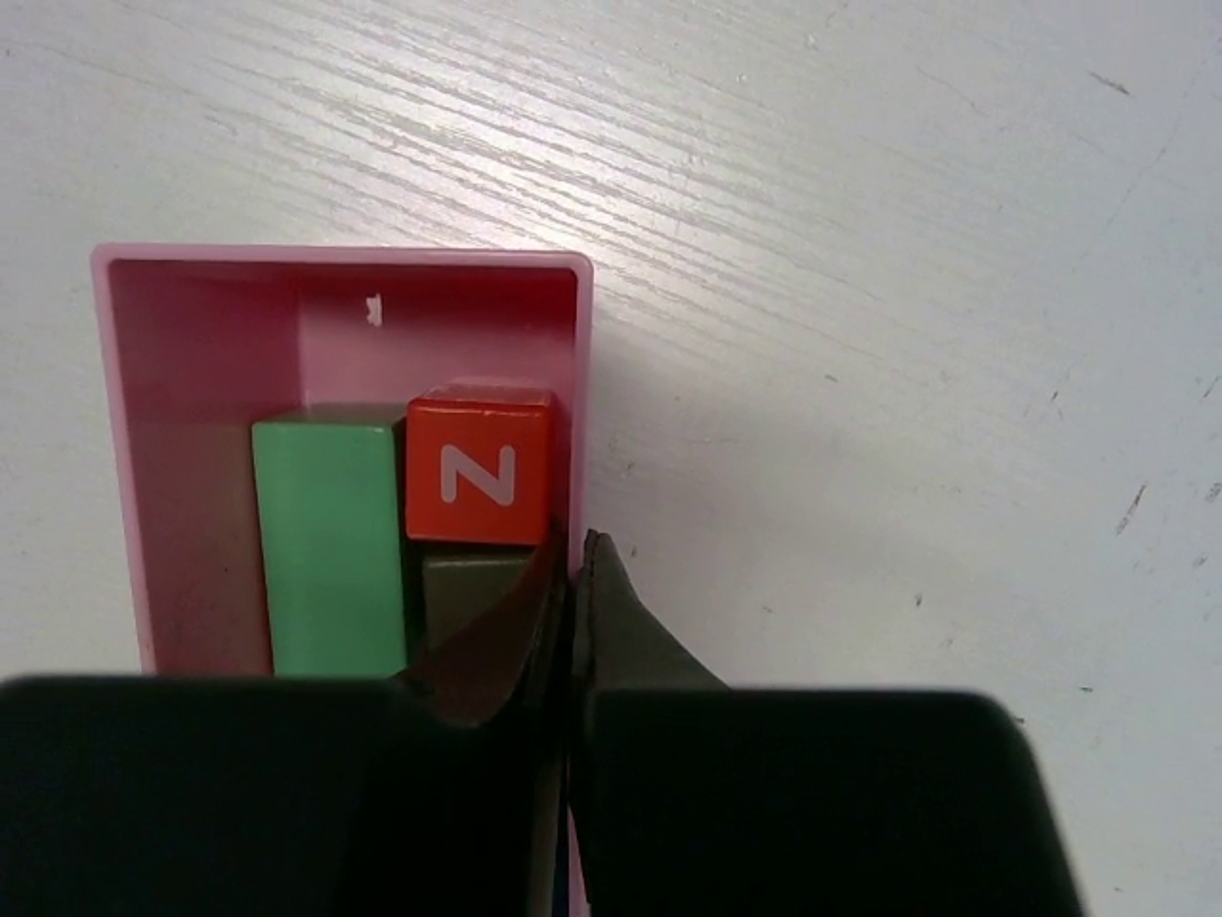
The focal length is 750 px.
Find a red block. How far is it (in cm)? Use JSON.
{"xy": [478, 438], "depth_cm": 14.9}
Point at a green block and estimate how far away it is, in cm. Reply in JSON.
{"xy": [329, 463], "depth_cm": 15.0}
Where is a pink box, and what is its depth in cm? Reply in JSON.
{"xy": [222, 339], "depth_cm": 13.9}
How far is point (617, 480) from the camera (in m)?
0.193
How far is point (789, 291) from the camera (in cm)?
18.7
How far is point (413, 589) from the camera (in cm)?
16.0
